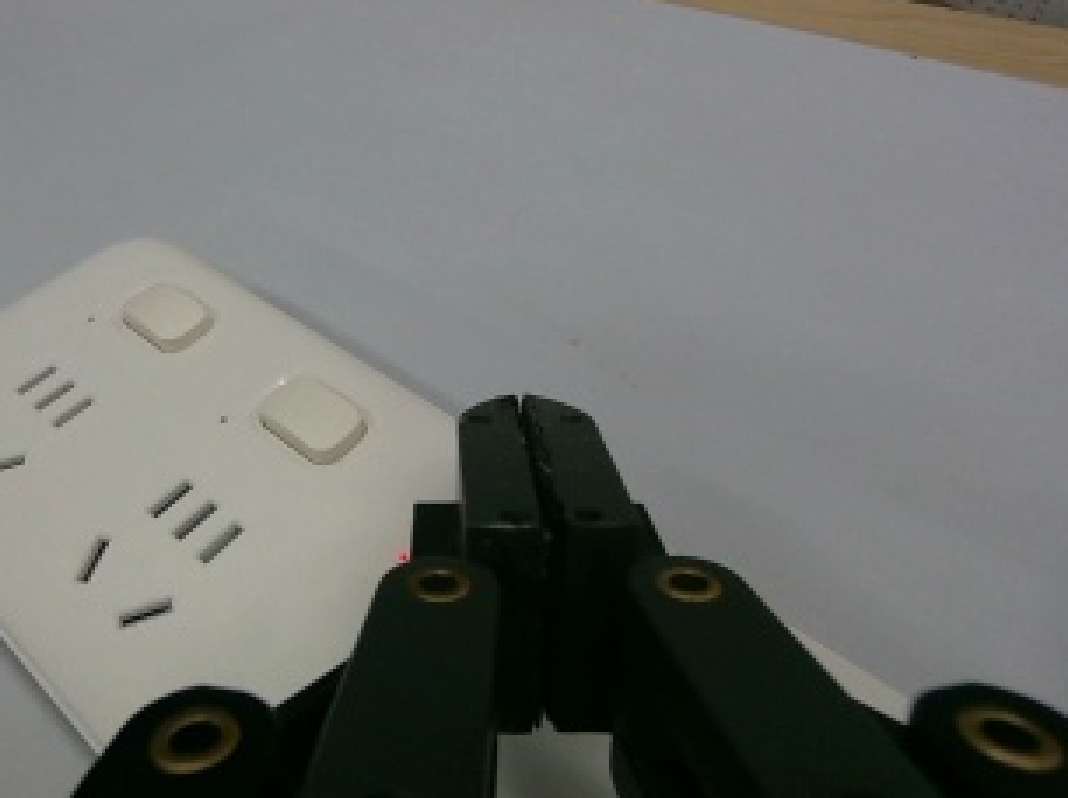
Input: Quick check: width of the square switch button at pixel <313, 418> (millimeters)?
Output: roughly 12 mm
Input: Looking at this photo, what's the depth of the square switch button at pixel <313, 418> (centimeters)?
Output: It's 12.6 cm away.
